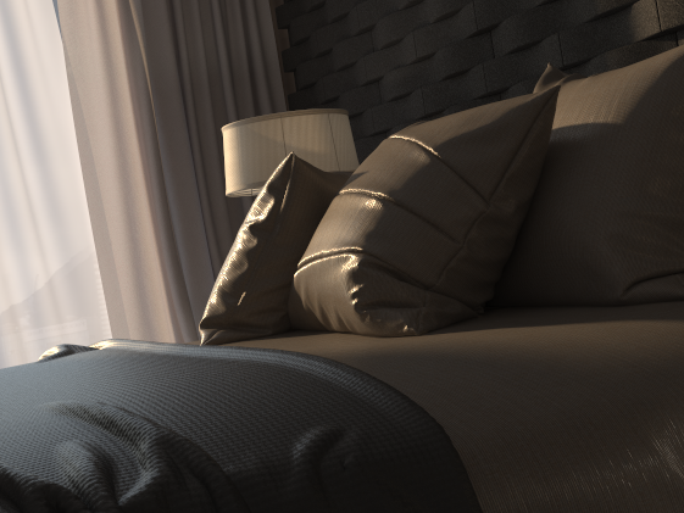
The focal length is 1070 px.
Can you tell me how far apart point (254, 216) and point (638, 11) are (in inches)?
45.1

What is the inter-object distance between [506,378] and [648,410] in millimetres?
174

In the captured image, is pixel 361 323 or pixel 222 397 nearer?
pixel 222 397

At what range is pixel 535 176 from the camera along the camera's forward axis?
1945 millimetres

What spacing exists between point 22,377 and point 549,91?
108cm

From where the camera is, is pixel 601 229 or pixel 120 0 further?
pixel 120 0

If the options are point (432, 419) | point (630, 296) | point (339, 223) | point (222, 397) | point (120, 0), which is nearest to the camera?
point (432, 419)

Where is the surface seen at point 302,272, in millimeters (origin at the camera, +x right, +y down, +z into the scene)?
(-78, 31, 2137)

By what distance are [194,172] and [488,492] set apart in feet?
11.7

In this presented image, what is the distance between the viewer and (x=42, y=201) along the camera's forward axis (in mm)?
4325

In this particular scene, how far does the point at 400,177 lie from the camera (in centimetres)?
195

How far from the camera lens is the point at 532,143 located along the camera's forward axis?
190cm

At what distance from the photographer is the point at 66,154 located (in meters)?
4.35

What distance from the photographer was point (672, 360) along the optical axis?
1.39 metres

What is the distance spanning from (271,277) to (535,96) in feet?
2.36

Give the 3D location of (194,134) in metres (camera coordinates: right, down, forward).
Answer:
(-0.63, -0.52, 4.59)

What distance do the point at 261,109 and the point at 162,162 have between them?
55 centimetres

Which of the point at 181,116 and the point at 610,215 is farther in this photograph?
the point at 181,116

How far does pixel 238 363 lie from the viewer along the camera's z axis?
1559 millimetres

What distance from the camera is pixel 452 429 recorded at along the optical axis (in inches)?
47.7

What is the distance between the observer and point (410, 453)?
44.5 inches

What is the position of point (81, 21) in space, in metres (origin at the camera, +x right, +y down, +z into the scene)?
(-1.08, -0.97, 4.37)

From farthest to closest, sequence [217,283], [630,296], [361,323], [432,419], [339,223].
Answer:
[217,283], [339,223], [361,323], [630,296], [432,419]
